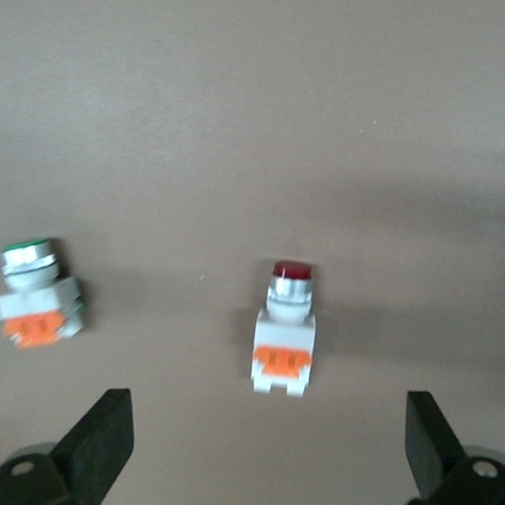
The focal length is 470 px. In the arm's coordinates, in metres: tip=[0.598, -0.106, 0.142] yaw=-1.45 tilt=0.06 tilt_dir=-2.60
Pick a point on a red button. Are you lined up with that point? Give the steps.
Red button: at (285, 332)
Going straight down, the gripper lands at: (276, 313)
Offset right in the picture ≈ 0.005 m
Offset up in the picture ≈ -0.012 m
Picture right, in the arm's axes = (cos(yaw), sin(yaw)) = (cos(-1.45), sin(-1.45)) = (0.121, -0.993)
Picture up, in the arm's axes = (-sin(yaw), cos(yaw)) = (0.993, 0.121)
Move = offset right · picture right + offset up · picture up = 0.005 · (0.121, -0.993) + (-0.012) · (0.993, 0.121) = (-0.011, -0.006) m
Goal = tip + move = (0.598, -0.106) + (-0.011, -0.006) = (0.587, -0.112) m
Distance to move = √((-0.011)² + (-0.006)²) = 0.013 m
Lined up (within 0.02 m)? 0.013 < 0.02, so yes
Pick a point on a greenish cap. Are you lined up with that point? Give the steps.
Greenish cap: at (27, 244)
Going straight down, the gripper lands at: (276, 313)
Offset right in the picture ≈ -0.153 m
Offset up in the picture ≈ 0.045 m
Picture right, in the arm's axes = (cos(yaw), sin(yaw)) = (cos(-1.45), sin(-1.45)) = (0.121, -0.993)
Picture up, in the arm's axes = (-sin(yaw), cos(yaw)) = (0.993, 0.121)
Move = offset right · picture right + offset up · picture up = -0.153 · (0.121, -0.993) + 0.045 · (0.993, 0.121) = (0.026, 0.157) m
Goal = tip + move = (0.598, -0.106) + (0.026, 0.157) = (0.624, 0.051) m
Distance to move = √(0.026² + 0.157²) = 0.159 m
Lined up (within 0.02 m)? 0.159 ≥ 0.02, so no
